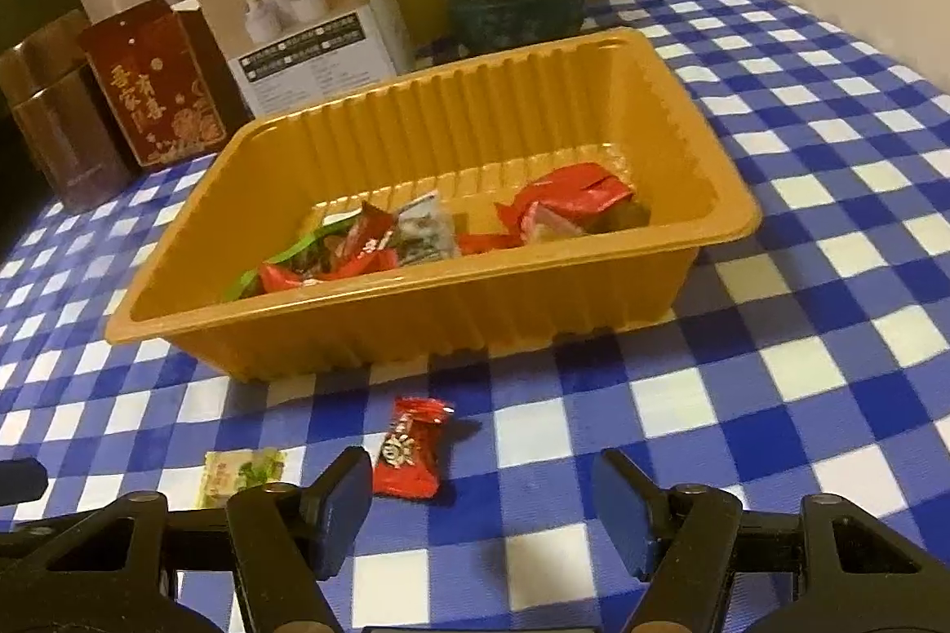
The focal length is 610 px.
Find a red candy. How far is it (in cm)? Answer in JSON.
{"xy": [408, 455], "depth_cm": 21.4}
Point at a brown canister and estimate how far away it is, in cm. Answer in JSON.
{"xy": [82, 153], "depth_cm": 49.1}
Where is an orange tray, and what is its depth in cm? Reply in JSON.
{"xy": [481, 127], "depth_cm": 36.4}
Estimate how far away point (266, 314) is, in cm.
21.7
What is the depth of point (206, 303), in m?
0.29
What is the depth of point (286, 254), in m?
0.30
